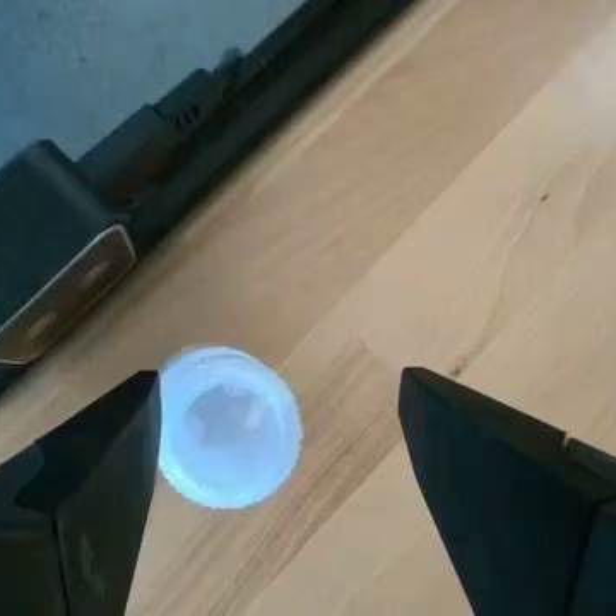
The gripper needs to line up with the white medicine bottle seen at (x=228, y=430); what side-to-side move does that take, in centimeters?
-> 1.2 cm to the left.
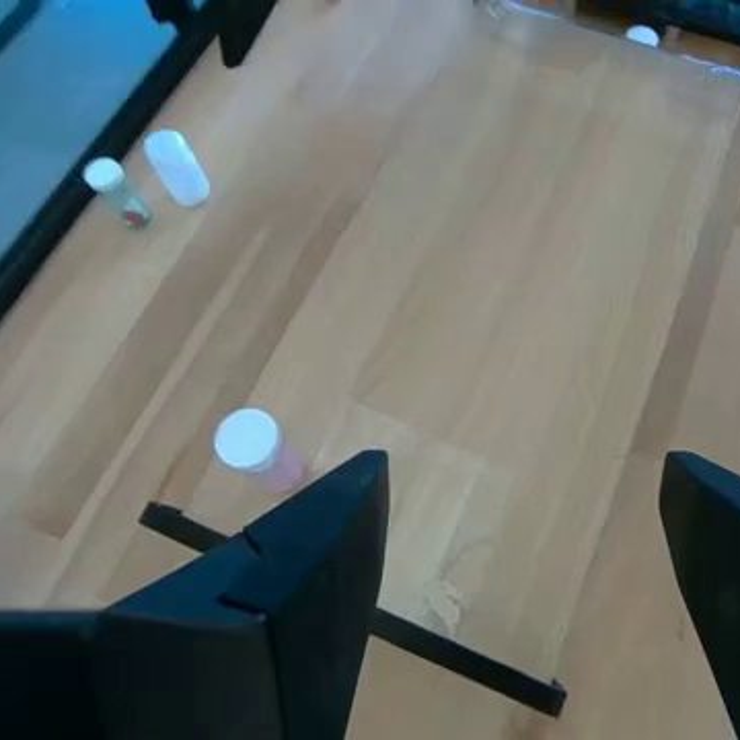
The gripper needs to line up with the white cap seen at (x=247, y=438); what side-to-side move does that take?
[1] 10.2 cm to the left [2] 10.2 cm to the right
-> [1] 10.2 cm to the left
